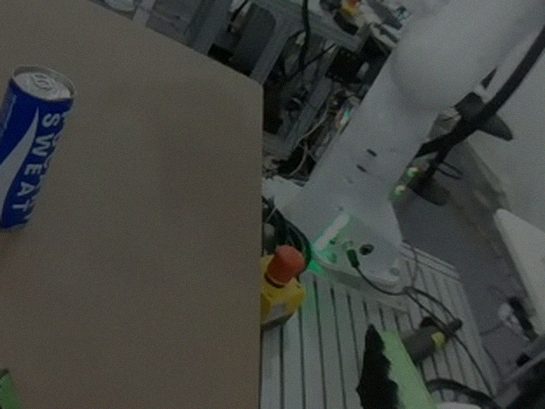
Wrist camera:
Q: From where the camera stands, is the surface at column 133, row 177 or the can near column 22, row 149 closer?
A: The can near column 22, row 149.
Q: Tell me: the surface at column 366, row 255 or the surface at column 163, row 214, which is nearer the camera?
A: The surface at column 163, row 214.
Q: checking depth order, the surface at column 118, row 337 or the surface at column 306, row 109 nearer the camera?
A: The surface at column 118, row 337.
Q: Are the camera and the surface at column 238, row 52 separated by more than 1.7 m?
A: Yes.
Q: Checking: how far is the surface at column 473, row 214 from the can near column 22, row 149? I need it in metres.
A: 3.464 m.
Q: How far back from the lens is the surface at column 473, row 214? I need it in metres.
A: 3.628 m.
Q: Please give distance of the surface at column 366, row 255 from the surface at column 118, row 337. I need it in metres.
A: 0.566 m.
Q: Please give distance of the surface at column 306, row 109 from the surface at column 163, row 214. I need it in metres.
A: 2.187 m.
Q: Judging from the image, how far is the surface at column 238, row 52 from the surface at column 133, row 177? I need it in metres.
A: 2.221 m.
